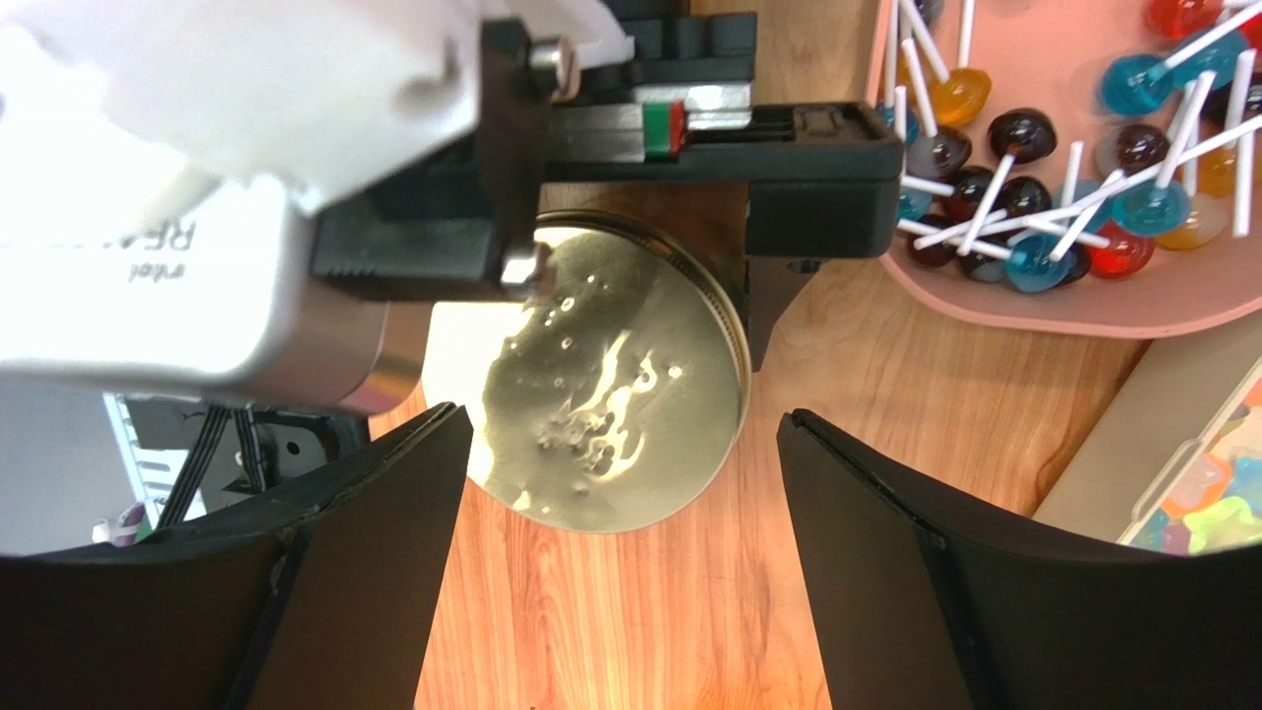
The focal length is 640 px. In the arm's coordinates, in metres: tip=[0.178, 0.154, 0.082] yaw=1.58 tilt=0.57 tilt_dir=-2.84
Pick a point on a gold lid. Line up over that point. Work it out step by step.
Gold lid: pixel (597, 373)
Spot straight below the gripper: (625, 415)
Error right in the image ≈ -0.006 m
Error up in the image ≈ 0.011 m
Image right, in the arm's axes = (cos(yaw), sin(yaw)) = (cos(1.58), sin(1.58)) = (-0.009, 1.000)
Image up, in the arm's axes = (-sin(yaw), cos(yaw)) = (-1.000, -0.009)
Move = error right × image right + error up × image up = -0.006 × (-0.009, 1.000) + 0.011 × (-1.000, -0.009) = (-0.011, -0.006) m
Goal = tip + move = (0.178, 0.154) + (-0.011, -0.006) = (0.167, 0.148) m
Distance to move = √((-0.011)² + (-0.006)²) = 0.013 m
Lined up already (within 0.02 m)? 0.013 < 0.02, so yes
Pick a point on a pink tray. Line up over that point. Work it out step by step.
Pink tray: pixel (1045, 42)
Spot straight below the gripper: (625, 415)
Error right in the image ≈ 0.101 m
Error up in the image ≈ 0.087 m
Image right, in the arm's axes = (cos(yaw), sin(yaw)) = (cos(1.58), sin(1.58)) = (-0.009, 1.000)
Image up, in the arm's axes = (-sin(yaw), cos(yaw)) = (-1.000, -0.009)
Move = error right × image right + error up × image up = 0.101 × (-0.009, 1.000) + 0.087 × (-1.000, -0.009) = (-0.088, 0.100) m
Goal = tip + move = (0.178, 0.154) + (-0.088, 0.100) = (0.090, 0.254) m
Distance to move = √((-0.088)² + 0.100²) = 0.133 m
Lined up already (within 0.02 m)? 0.133 ≥ 0.02, so no
